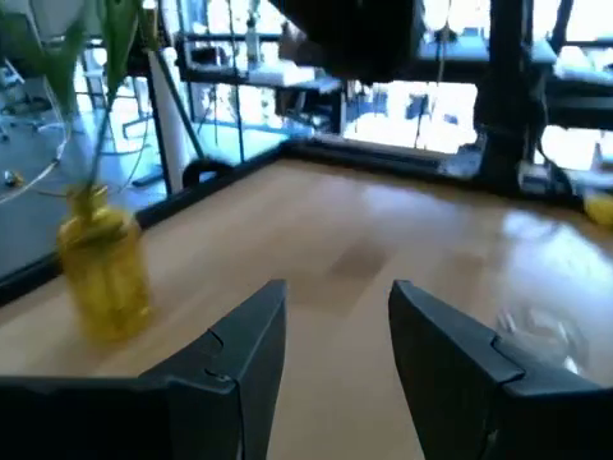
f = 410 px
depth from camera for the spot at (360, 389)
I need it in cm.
The depth is 31.5cm.
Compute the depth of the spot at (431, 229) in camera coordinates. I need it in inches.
21.6in from the camera.
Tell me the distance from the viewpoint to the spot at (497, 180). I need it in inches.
It's about 25.0in away.
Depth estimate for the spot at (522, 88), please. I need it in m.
It's 0.530m away.
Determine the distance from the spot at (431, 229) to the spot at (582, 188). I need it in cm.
I'd say 24.6cm.
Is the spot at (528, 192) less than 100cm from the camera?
yes
